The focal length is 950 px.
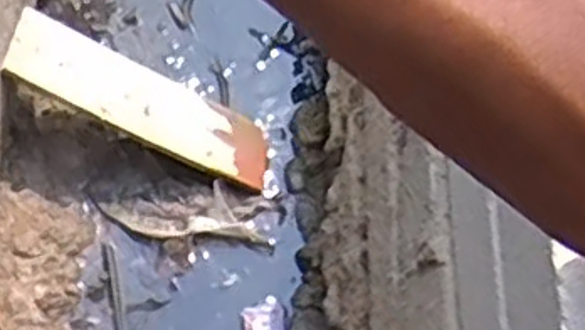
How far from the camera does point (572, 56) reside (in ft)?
0.955

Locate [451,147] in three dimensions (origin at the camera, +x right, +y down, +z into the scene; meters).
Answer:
(0.053, -0.006, 0.328)

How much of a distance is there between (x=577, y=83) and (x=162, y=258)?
2.351 feet

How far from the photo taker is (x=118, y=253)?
3.147 feet

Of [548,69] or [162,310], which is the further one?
[162,310]

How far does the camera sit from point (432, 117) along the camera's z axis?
12.73 inches

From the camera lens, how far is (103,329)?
923mm

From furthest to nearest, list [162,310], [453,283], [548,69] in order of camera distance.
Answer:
1. [162,310]
2. [453,283]
3. [548,69]

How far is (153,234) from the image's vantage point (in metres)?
0.972

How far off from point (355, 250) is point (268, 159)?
10.03 inches

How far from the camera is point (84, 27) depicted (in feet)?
3.647

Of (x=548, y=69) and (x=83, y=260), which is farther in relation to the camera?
(x=83, y=260)

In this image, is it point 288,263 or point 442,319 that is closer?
point 442,319

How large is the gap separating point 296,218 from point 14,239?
29.2 cm

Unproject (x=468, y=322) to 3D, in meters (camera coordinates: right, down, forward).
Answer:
(0.104, 0.094, 0.575)

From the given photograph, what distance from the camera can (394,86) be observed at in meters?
0.322

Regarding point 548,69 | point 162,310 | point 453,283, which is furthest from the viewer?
point 162,310

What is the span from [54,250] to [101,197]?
81 mm

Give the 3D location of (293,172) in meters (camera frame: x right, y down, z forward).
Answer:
(0.000, 0.008, 1.027)

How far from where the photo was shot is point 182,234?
971 millimetres

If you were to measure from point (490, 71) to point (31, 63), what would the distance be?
704 mm

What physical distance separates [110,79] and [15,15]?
0.112m

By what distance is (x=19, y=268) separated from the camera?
3.002 feet
